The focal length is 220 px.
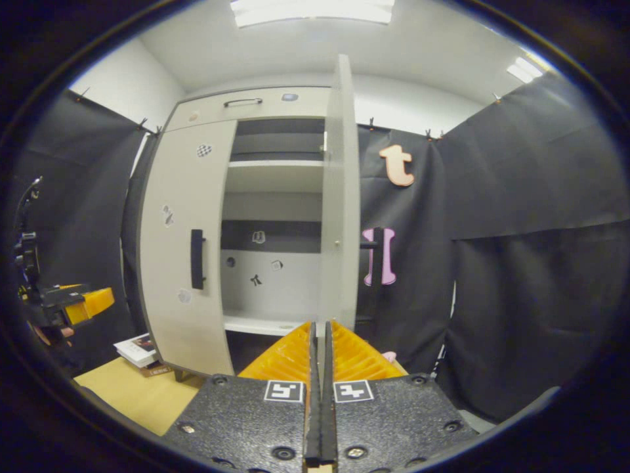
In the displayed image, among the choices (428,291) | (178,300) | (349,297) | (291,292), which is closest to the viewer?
(349,297)

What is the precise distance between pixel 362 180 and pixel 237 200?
2.049 ft

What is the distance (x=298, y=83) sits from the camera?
18.60 inches

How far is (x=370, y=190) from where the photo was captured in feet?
3.317

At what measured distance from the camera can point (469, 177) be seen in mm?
795

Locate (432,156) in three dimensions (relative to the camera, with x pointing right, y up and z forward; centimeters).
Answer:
(69.0, 54.2, 102.4)

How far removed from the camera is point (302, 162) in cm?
46.2

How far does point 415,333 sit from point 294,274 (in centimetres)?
81.2

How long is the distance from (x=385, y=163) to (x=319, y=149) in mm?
531

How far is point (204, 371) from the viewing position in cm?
42.6

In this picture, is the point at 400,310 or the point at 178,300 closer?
the point at 178,300

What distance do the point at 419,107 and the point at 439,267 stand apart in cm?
121.7

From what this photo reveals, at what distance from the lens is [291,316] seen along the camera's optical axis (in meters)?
0.657

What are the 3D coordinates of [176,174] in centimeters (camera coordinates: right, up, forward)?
(-35.3, 18.1, 42.9)

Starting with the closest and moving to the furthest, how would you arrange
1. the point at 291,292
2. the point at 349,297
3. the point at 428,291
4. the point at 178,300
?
the point at 349,297, the point at 178,300, the point at 291,292, the point at 428,291

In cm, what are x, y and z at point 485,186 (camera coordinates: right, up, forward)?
(76.9, 26.5, 69.6)

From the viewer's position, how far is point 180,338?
41.8 cm

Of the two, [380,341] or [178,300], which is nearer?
[178,300]

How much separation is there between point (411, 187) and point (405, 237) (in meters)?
0.306

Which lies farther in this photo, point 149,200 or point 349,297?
point 149,200

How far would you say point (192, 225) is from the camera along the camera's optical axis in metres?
0.426

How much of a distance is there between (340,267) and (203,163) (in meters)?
0.450

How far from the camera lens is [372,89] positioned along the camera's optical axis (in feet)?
3.634
